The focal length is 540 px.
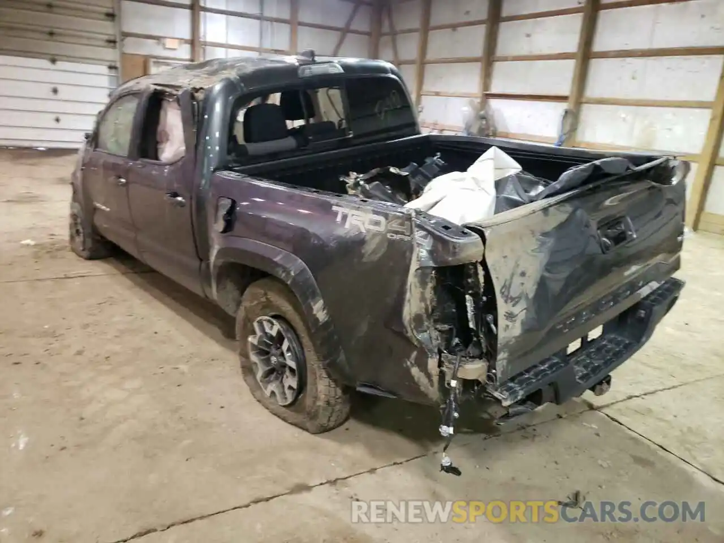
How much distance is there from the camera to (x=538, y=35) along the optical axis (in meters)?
10.8

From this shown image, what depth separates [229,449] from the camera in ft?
8.52

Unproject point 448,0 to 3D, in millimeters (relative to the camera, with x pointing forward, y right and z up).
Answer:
(13203, 2105, 6576)

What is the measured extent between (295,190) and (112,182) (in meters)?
2.34

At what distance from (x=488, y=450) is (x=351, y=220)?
1352 millimetres

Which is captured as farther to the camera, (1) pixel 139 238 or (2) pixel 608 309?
(1) pixel 139 238

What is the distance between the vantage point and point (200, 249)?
3189 millimetres

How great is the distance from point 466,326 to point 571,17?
395 inches

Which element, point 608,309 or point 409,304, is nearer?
point 409,304

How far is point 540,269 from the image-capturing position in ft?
6.58

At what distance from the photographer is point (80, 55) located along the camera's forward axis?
12.9 meters

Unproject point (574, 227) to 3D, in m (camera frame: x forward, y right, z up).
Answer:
(2.14, 0.84, 0.17)

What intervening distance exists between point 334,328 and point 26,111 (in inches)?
537

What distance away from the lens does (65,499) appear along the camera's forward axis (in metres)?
2.25

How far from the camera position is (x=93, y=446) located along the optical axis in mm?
2592

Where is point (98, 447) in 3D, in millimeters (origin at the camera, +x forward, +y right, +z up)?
(2588, -1251, -835)

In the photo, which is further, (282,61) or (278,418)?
(282,61)

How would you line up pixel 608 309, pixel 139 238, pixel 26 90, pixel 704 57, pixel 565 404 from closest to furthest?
pixel 608 309, pixel 565 404, pixel 139 238, pixel 704 57, pixel 26 90

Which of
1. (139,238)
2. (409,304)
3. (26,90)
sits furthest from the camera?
(26,90)

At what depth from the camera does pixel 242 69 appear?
10.7 ft

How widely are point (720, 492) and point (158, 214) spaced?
341 centimetres

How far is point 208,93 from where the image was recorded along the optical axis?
3.09m

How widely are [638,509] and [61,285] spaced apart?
4435 mm
